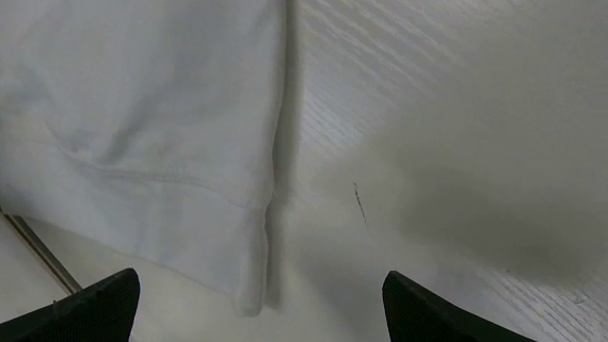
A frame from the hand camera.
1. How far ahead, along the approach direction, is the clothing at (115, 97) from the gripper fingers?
12 centimeters.
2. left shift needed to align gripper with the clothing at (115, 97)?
Yep.
